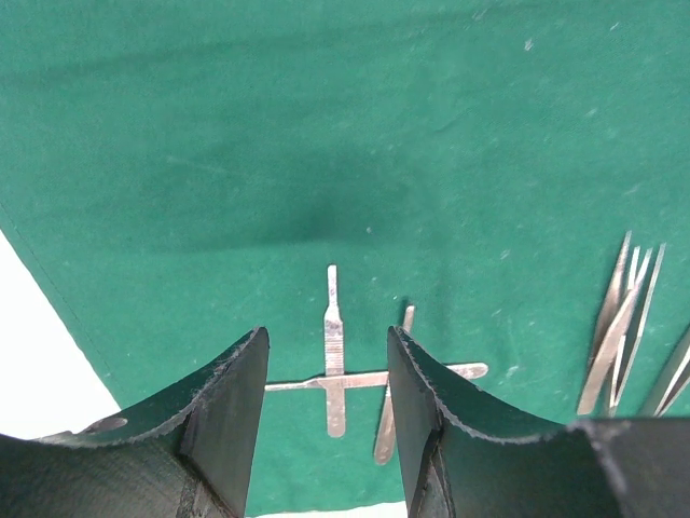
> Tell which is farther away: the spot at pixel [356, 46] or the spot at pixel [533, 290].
I'd go with the spot at pixel [533, 290].
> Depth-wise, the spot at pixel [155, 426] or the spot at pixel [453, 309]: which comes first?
Looks like the spot at pixel [155, 426].
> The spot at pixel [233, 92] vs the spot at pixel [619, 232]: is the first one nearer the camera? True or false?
true
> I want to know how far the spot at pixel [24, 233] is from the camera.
Looks like 0.180m.
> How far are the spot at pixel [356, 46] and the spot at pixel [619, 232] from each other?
Looks like 0.147m.
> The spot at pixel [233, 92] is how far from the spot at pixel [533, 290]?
Roughly 0.165m in a straight line.
